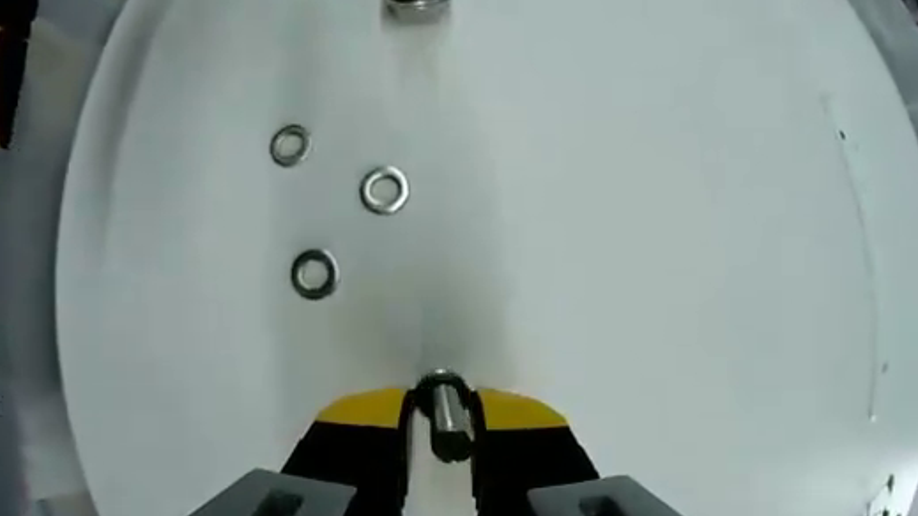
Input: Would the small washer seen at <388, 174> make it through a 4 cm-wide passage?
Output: yes
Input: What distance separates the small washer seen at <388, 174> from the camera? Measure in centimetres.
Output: Looks like 14.6 cm.
